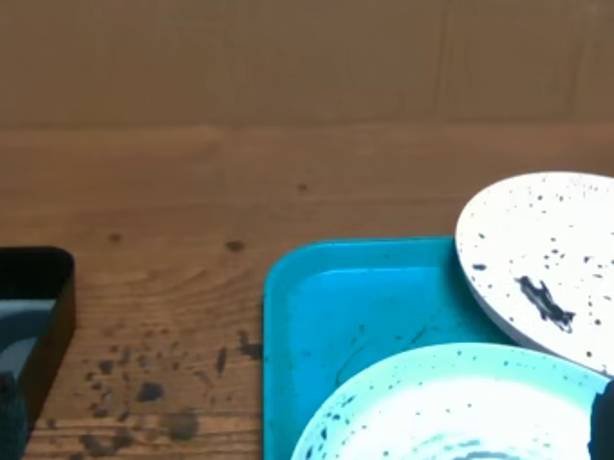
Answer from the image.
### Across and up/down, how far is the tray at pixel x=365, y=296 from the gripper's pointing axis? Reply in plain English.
In gripper coordinates, pointing the fingers straight at the tray at pixel x=365, y=296 calls for a shift of 3.6 centimeters to the right and 14.5 centimeters down.

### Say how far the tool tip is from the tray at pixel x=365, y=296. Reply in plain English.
Measured from the fingertips, the tray at pixel x=365, y=296 is 27.7 centimeters away.

